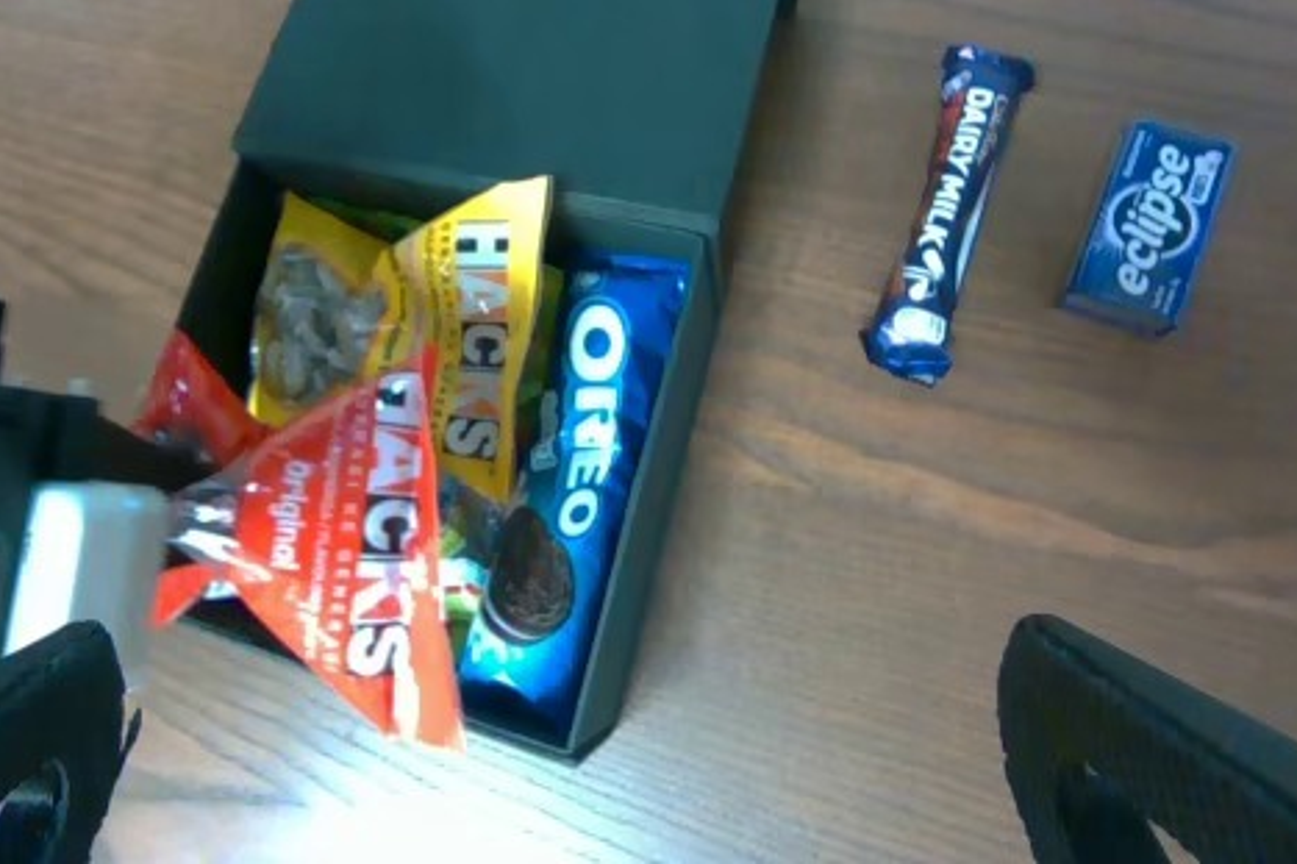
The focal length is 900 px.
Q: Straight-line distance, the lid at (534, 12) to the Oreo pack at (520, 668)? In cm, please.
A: ~24.7 centimeters
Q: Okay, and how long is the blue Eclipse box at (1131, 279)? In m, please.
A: ~0.080 meters
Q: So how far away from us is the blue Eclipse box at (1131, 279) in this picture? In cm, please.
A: ~33.3 centimeters
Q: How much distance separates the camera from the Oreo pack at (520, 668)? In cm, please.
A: ~31.3 centimeters
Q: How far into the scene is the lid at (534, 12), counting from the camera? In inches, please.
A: ~13.9 inches
